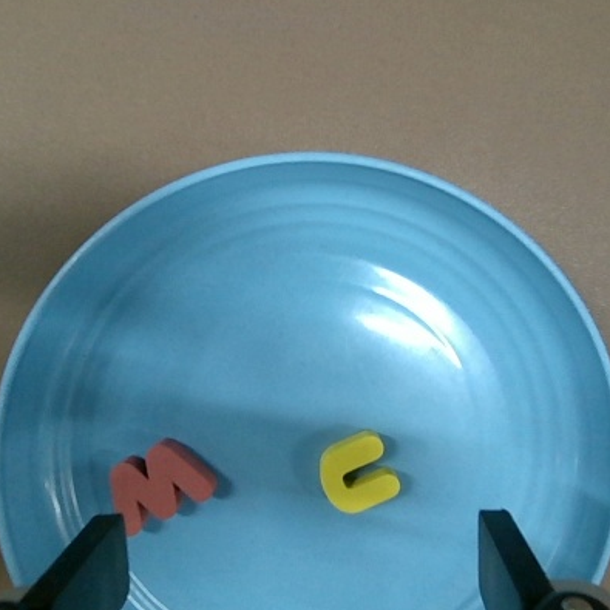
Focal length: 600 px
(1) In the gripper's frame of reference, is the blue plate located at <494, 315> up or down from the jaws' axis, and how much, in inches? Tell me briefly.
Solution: Move 2.0 inches up.
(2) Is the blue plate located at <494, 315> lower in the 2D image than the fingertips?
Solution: No.
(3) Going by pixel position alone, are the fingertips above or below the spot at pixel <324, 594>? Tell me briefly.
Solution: The fingertips appear above the spot at pixel <324, 594> in the photo.
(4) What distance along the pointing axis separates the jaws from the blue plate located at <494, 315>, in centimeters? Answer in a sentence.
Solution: The approach-axis offset between the TCP and the blue plate located at <494, 315> is 4.2 centimeters.
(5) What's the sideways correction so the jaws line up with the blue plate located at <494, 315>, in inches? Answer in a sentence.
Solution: Seen from the wrist camera, the blue plate located at <494, 315> is offset from the fingertips by 2.4 inches right.
